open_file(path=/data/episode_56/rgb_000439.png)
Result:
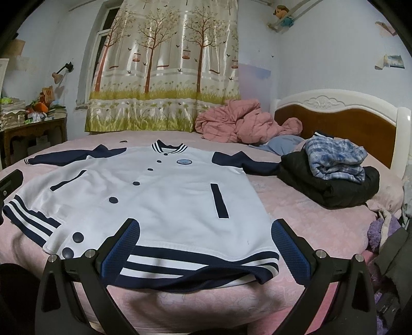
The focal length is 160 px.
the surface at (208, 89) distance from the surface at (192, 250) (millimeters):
1536
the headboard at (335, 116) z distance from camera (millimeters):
765
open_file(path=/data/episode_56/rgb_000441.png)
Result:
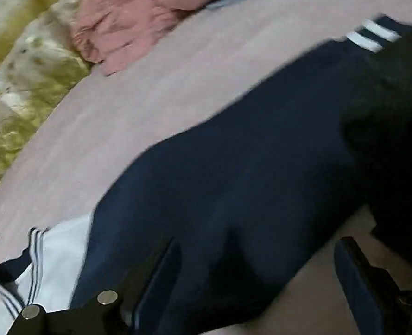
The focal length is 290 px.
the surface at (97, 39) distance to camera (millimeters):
831
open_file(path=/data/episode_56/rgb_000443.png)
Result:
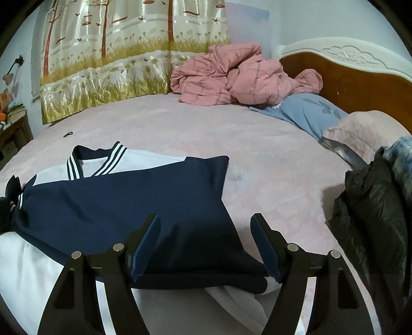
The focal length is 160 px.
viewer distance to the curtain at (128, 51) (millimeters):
744
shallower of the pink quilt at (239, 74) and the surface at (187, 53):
pink quilt at (239, 74)
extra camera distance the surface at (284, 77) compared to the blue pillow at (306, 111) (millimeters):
132
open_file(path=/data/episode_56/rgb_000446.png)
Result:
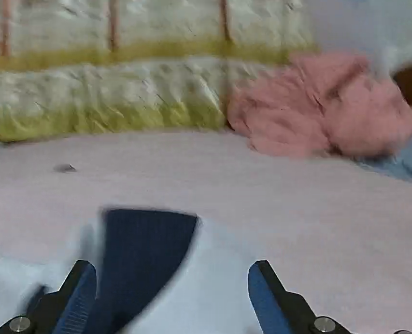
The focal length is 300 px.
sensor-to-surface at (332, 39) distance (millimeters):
1288
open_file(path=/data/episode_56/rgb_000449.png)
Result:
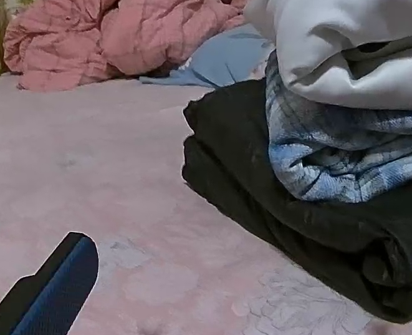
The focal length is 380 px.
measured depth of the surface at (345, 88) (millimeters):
161
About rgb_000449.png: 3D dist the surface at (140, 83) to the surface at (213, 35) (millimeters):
226
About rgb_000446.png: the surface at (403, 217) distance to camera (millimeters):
464
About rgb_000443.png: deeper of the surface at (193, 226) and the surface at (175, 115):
surface at (175, 115)
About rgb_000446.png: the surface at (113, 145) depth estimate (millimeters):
1036
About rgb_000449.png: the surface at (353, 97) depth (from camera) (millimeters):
163
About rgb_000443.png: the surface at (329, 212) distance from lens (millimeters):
192
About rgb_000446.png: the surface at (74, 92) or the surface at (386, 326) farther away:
surface at (74, 92)
